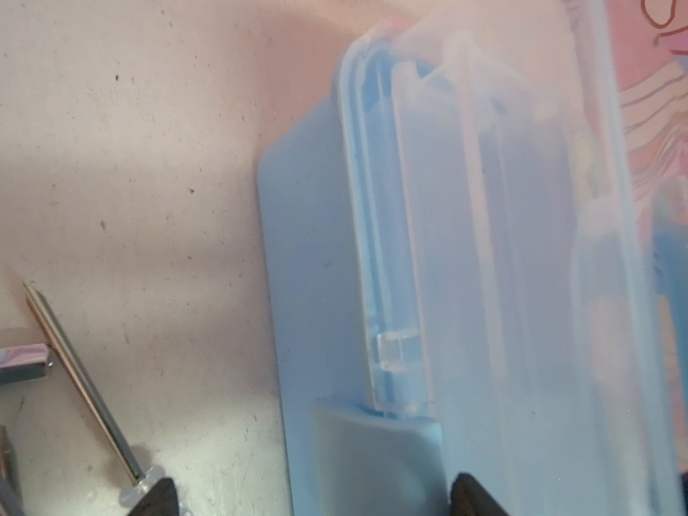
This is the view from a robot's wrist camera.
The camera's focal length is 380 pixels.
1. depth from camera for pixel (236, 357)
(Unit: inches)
about 6.0 in
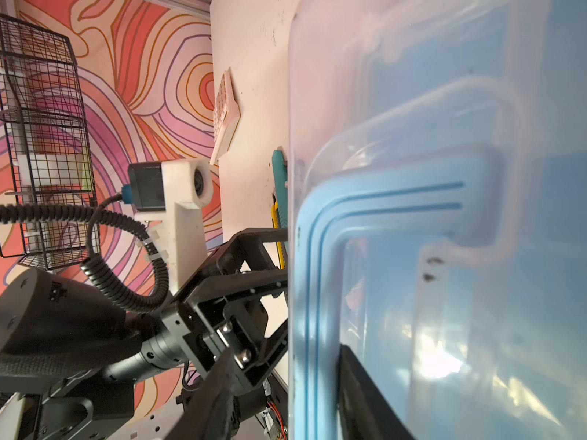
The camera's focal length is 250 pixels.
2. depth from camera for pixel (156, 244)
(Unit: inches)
about 6.5 in
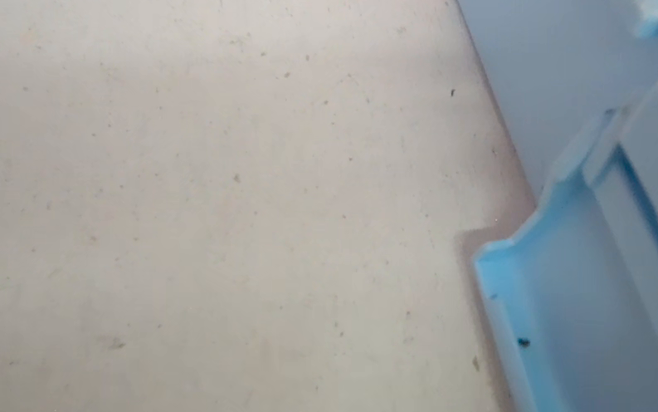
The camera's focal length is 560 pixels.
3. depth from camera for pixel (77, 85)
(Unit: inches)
about 6.0 in
